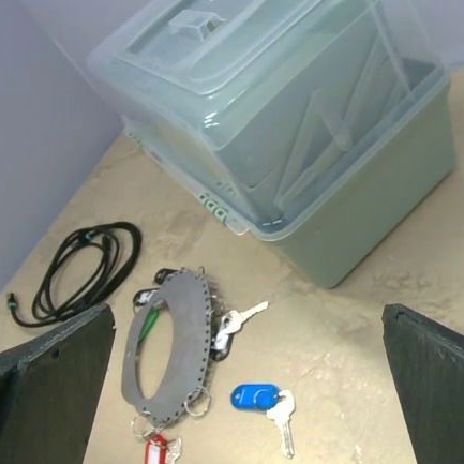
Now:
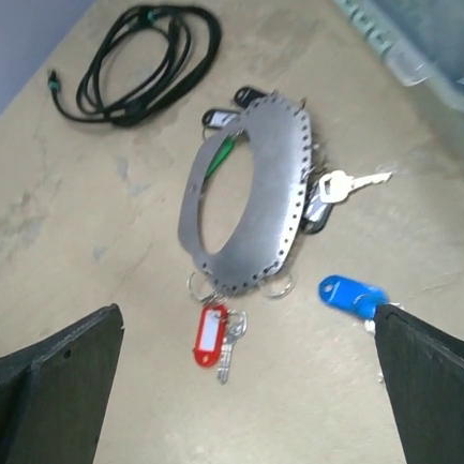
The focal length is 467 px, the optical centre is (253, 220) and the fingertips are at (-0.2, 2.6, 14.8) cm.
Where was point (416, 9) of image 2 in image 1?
[229, 192]
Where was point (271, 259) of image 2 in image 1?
[193, 388]
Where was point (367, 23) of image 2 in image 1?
[212, 206]
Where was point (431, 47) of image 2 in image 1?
[243, 211]
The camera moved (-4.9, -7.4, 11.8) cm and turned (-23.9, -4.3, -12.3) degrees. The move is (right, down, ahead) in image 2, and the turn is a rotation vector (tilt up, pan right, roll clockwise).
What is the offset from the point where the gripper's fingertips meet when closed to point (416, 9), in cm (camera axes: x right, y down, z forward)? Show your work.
Same point in image 1: (229, 192)
Lens distortion: small
With the camera's turn undone = (229, 192) rotated by (23.9, 4.3, 12.3) degrees = (294, -21)
Shift in x = 294 − 416 = -122 px
Pixels from centre = 294 − 253 = 41 px
Depth = (focal length × move right − pixels from centre × move ahead) ÷ shift = (467 × (-4.9) − 41 × 11.8) ÷ (-122) = (-2288.3 − 483.8) ÷ (-122) = -2772.1 ÷ (-122) = 22.7 cm
Right of the camera ≈ 8.0 cm
Down from the camera ≈ -10.4 cm
Offset = (right, down, depth) − fingertips = (8.0, -10.4, 22.7) − (-0.2, 2.6, 14.8) = (8.2, -13.0, 7.9) cm
Between the fingers? no
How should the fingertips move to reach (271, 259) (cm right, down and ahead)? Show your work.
Same point in image 1: (193, 388)
Lens distortion: small
With the camera's turn undone = (193, 388) rotated by (23.9, 4.3, 12.3) degrees = (219, 175)
Shift in y = 175 − 259 = -84 px
Pixels from centre = 175 − 220 = -45 px
Depth = (focal length × move down − pixels from centre × move ahead) ÷ shift = (467 × (-7.4) − (-45) × 11.8) ÷ (-84) = (-3455.8 − (-531)) ÷ (-84) = -2924.8 ÷ (-84) = 34.8 cm
Right of the camera = (x − centre x) × depth ÷ focal length = (271 − 253) × 34.8 ÷ 467 = 1.3 cm
Down from the camera = (y − centre y) × depth ÷ focal length = (259 − 220) × 34.8 ÷ 467 = 2.9 cm
Offset = (right, down, depth) − fingertips = (1.3, 2.9, 34.8) − (-0.2, 2.6, 14.8) = (1.5, 0.3, 20.0) cm
Between the fingers? no
